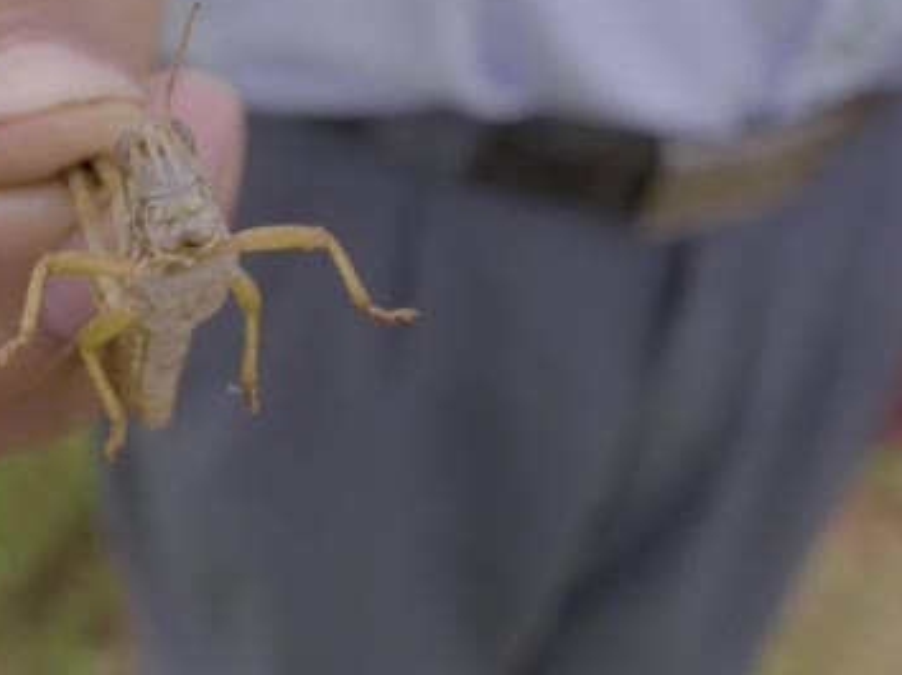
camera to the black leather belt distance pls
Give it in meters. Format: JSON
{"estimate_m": 0.750}
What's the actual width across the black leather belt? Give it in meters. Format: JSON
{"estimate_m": 0.030}
